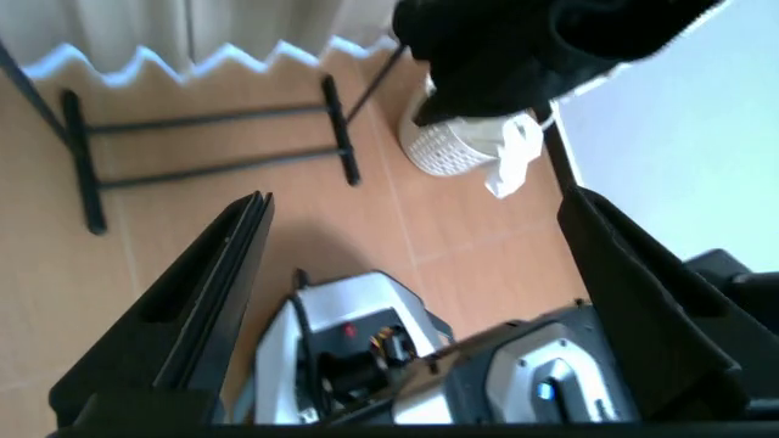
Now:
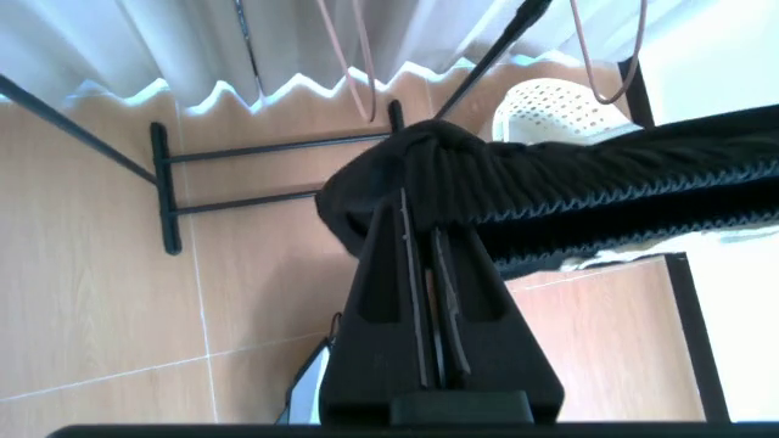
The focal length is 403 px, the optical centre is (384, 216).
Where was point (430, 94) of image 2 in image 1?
[359, 71]
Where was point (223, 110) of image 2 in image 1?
[146, 79]
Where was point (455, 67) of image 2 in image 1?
[380, 46]
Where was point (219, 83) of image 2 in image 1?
[141, 49]
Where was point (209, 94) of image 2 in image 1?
[130, 60]
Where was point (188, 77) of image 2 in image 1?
[111, 35]
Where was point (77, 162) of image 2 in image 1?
out of view
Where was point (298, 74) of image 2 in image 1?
[228, 44]
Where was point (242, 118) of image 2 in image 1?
[169, 89]
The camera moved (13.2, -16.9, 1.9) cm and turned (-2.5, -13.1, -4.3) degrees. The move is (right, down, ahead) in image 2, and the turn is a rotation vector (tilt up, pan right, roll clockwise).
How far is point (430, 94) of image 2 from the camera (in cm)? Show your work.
In image 1: (359, 71)
Lens distortion: small
Corrected for the turn = (359, 71) rotated by (2.5, 13.1, 4.3) degrees = (464, 50)
Disparity in y = 50 - 94 = -44 px
Pixels from centre = 50 - 216 = -166 px
Depth = (focal length * move down - pixels from centre * move ahead) / disparity = (403 * (-16.9) - (-166) * 1.9) / (-44) = (-6810.7 - (-315.4)) / (-44) = -6495.3 / (-44) = 147.6 cm
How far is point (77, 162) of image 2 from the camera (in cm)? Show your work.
In image 1: out of view, so can't triangulate
Estimated depth ~ 123.8 cm
